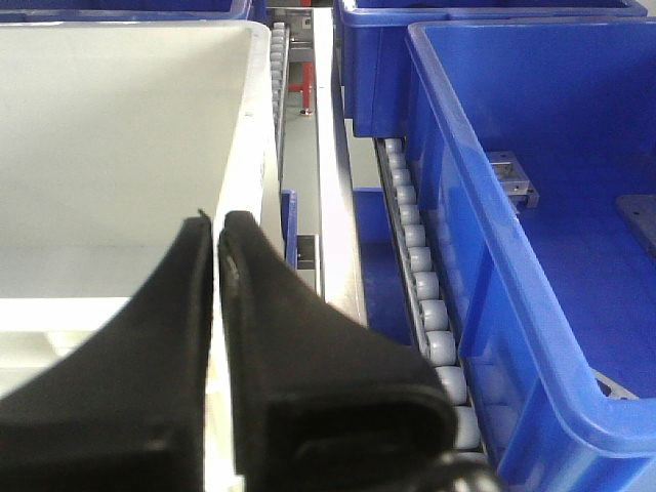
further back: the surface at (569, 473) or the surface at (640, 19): The surface at (640, 19).
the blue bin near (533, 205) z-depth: 55.1 centimeters.
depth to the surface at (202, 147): 39.3 centimeters.
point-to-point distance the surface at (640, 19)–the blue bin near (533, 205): 21.8 centimeters.
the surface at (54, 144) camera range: 39.1 centimeters.
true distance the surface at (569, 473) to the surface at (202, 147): 31.5 centimeters.
